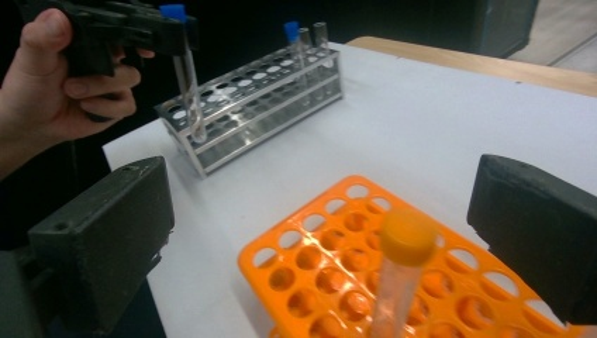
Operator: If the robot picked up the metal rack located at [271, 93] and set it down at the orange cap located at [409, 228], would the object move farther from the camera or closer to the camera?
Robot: Closer
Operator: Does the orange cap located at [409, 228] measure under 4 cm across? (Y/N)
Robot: Y
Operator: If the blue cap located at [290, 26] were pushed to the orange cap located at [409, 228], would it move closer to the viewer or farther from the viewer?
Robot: Closer
